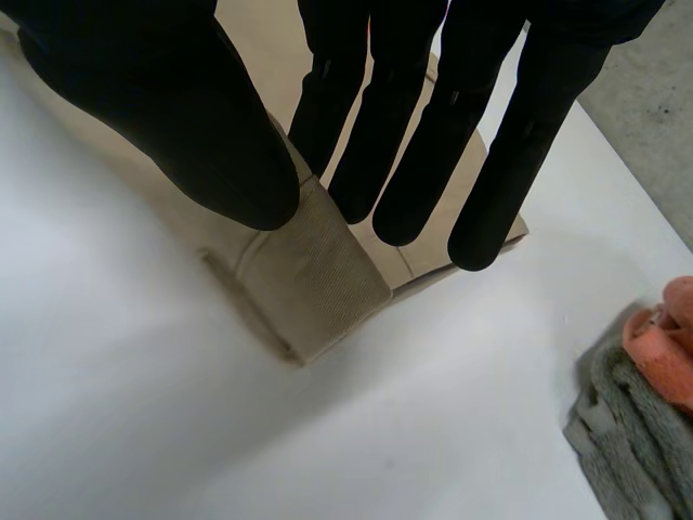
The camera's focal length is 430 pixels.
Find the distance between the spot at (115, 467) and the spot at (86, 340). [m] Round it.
~0.06 m

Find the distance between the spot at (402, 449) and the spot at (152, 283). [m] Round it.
~0.17 m

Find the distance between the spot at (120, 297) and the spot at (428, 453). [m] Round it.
~0.20 m

